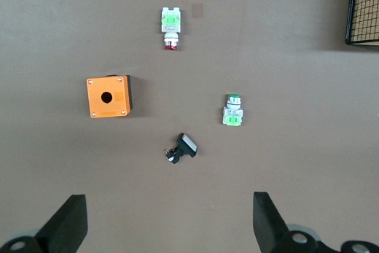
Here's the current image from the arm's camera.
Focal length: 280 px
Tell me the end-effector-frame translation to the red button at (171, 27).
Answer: 2.6 cm left, 15.7 cm up, 41.7 cm forward
